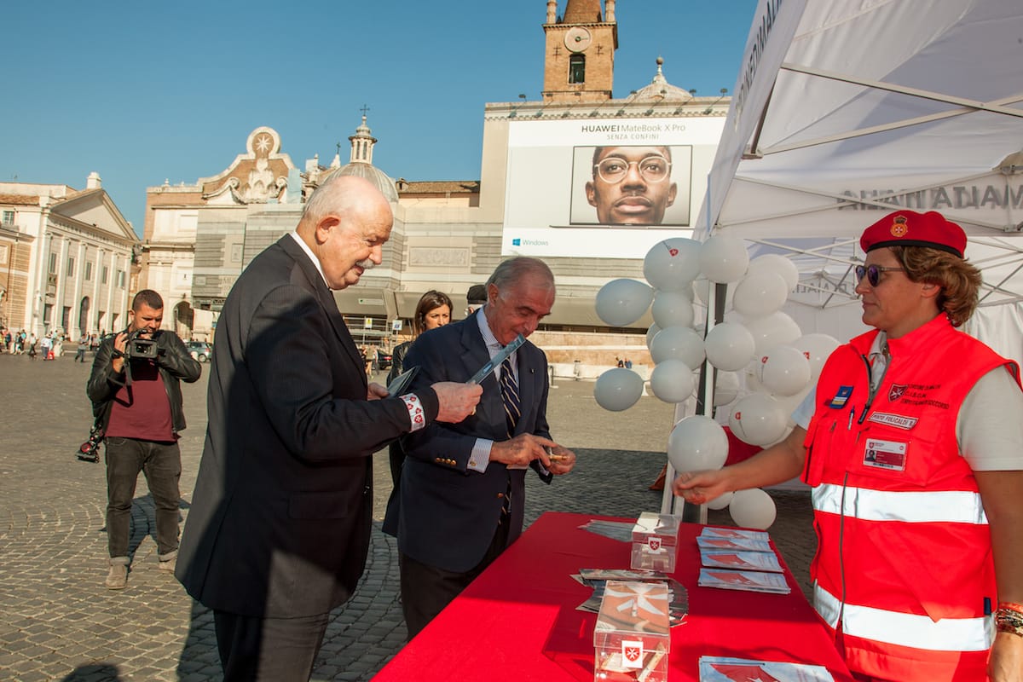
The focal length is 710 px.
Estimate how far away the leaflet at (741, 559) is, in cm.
213.7
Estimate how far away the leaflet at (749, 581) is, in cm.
194.4
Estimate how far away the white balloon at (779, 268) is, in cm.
522.7
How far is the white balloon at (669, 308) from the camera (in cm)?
529.3
